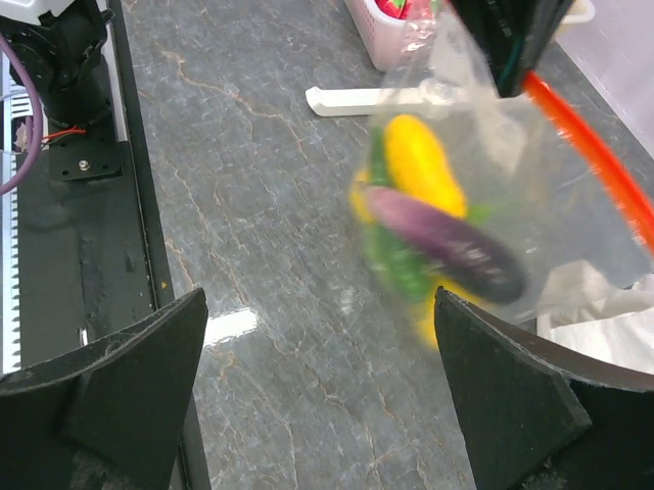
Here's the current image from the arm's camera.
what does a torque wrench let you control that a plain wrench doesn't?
How tightly a fastener is turned
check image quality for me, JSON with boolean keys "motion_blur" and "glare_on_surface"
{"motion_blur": true, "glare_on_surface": true}
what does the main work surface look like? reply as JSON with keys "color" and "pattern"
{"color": "grey", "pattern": "marble-like veins"}
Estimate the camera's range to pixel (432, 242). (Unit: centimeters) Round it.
31
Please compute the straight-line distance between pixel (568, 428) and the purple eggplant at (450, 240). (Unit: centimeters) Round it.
24
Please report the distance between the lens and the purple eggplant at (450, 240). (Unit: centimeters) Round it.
30
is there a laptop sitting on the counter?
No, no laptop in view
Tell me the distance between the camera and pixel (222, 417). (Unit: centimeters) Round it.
35
